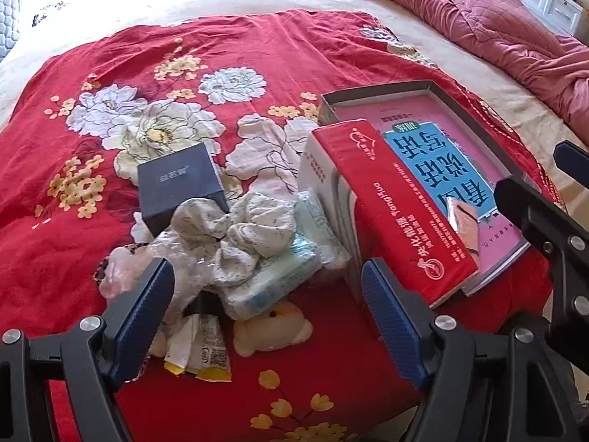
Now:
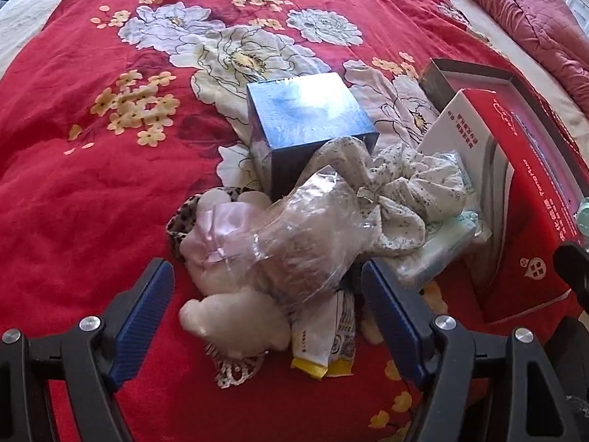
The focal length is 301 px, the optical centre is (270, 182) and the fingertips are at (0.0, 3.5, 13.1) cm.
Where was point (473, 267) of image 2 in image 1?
[350, 288]
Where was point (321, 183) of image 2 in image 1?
[163, 238]
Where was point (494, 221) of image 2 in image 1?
[350, 245]
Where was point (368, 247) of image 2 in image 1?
[210, 281]
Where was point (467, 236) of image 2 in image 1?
[306, 265]
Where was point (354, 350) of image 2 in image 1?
[226, 360]
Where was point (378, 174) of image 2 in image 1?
[219, 224]
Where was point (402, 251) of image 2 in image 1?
[230, 283]
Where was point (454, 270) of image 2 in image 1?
[332, 291]
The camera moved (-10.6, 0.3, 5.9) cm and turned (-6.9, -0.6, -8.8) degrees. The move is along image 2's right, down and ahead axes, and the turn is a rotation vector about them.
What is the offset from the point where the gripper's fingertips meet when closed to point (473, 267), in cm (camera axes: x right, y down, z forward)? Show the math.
In image 1: (350, 288)
Lens distortion: too large to triangulate
Estimated depth: about 19.9 cm
Right of the camera: about 16.7 cm
Down from the camera: about 7.1 cm
From the fingertips = (right, down, depth) - fingertips = (16.7, 7.1, 19.9) - (0.0, 3.5, 13.1) = (16.7, 3.6, 6.8) cm
Would closing now pinch that exact spot? no
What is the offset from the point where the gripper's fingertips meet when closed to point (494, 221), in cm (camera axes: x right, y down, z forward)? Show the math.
In image 1: (350, 245)
Lens distortion: too large to triangulate
Estimated depth: about 17.6 cm
Right of the camera: about 16.6 cm
Down from the camera: about 3.0 cm
From the fingertips = (right, down, depth) - fingertips = (16.6, 3.0, 17.6) - (0.0, 3.5, 13.1) = (16.6, -0.5, 4.5) cm
Would closing now pinch that exact spot? no
